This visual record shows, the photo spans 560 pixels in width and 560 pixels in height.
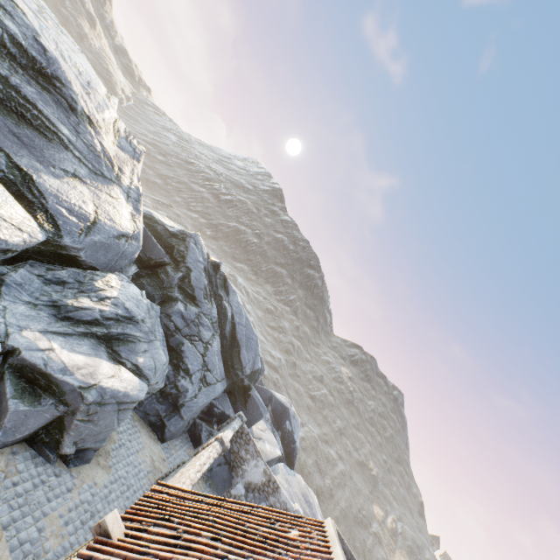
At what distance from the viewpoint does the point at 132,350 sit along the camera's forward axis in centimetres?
1123

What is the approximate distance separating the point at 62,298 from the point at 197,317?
8.39 metres

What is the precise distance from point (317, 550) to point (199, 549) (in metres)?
2.32

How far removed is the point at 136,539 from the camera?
193 inches

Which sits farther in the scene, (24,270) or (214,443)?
(214,443)

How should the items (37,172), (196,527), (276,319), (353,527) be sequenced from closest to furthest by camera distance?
(196,527) < (37,172) < (353,527) < (276,319)

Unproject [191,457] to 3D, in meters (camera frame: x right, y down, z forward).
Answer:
(-3.80, 7.57, 11.97)

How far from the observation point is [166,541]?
16.3 ft

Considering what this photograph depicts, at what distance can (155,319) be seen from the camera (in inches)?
531

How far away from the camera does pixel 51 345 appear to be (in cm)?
830

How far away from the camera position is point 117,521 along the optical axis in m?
4.98

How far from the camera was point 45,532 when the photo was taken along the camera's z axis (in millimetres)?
6957

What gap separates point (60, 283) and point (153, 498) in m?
7.83

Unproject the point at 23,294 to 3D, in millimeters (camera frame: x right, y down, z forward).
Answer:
(-7990, 449, 8711)

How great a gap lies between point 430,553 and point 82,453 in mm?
97833

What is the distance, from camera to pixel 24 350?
7566mm

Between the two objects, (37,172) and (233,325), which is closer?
(37,172)

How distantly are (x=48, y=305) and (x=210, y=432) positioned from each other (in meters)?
12.3

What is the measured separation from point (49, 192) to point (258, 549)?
11.5 meters

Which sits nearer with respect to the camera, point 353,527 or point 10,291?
point 10,291

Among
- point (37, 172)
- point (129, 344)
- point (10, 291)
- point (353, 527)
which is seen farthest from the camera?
point (353, 527)

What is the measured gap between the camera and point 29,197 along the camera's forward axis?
8.66 metres

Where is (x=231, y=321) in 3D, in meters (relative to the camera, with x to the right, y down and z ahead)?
(-3.64, 3.11, 20.97)
